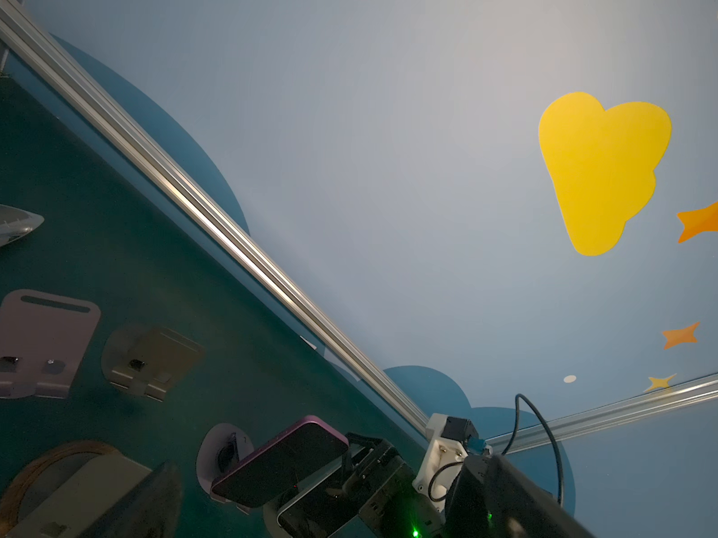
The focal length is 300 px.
From this vantage point, how far off is the point at (251, 249)?
A. 46.2 cm
B. 16.1 cm
C. 22.9 cm
D. 32.5 cm
A

How far does the point at (511, 288) lie from the point of view of this shot?
A. 105.6 cm
B. 55.3 cm
B

How far is the point at (109, 391) from where the picture was taken?
A. 28.4 cm
B. 7.2 cm
C. 17.9 cm
D. 11.3 cm
A

In this picture, how far from the camera is the point at (7, 238)?
A. 37.9 cm
B. 26.2 cm
B

distance camera the point at (543, 470)
A. 49.5 cm
B. 74.4 cm
B

Which is nearer to the camera, would you say: the point at (310, 400) or the point at (444, 360)?
A. the point at (444, 360)
B. the point at (310, 400)
B

